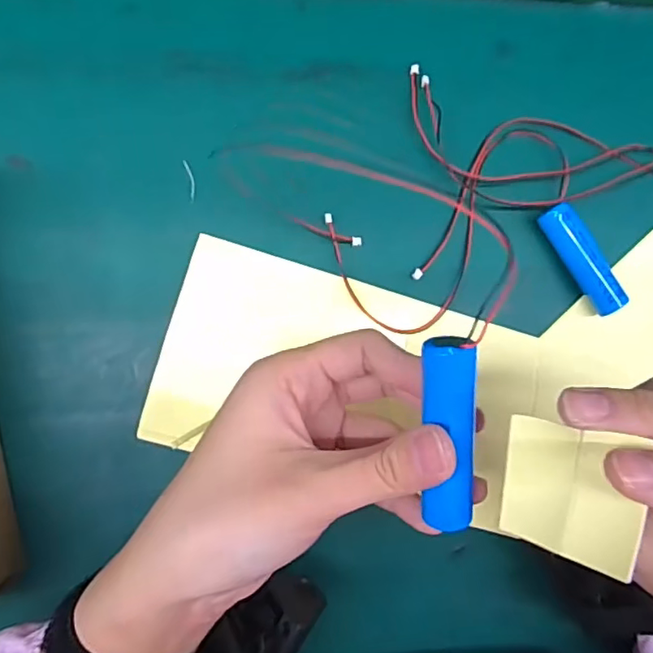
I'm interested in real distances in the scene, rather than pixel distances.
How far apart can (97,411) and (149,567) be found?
12.2 centimetres

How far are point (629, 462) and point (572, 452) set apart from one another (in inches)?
0.92

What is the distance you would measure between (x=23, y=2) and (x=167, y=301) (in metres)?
0.172

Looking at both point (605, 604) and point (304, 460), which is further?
point (605, 604)

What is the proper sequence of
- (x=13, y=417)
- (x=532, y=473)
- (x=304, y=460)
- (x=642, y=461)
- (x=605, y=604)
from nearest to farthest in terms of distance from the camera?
1. (x=642, y=461)
2. (x=532, y=473)
3. (x=304, y=460)
4. (x=605, y=604)
5. (x=13, y=417)

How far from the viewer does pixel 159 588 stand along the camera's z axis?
197mm

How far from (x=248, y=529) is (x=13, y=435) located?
0.172 meters

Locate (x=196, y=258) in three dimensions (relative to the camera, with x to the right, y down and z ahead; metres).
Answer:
(-0.120, -0.063, 0.544)

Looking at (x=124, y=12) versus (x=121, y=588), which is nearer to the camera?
(x=121, y=588)

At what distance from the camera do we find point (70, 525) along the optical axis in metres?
0.298

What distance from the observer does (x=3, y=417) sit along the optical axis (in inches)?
11.82

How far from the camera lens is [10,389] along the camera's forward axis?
0.302 meters

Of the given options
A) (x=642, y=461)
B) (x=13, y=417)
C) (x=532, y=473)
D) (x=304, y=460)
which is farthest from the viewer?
(x=13, y=417)

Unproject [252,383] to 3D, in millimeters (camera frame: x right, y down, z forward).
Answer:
(-27, 21, 213)

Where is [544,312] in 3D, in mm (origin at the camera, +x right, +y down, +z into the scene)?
(124, -8, 319)

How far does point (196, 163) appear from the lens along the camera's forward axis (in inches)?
12.16

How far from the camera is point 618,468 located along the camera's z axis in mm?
143

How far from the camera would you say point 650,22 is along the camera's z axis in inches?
13.13

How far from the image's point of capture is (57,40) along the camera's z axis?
0.305 meters

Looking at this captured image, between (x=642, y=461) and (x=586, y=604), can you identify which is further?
(x=586, y=604)

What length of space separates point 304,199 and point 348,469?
0.166m

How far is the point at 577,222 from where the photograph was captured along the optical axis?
0.992 ft
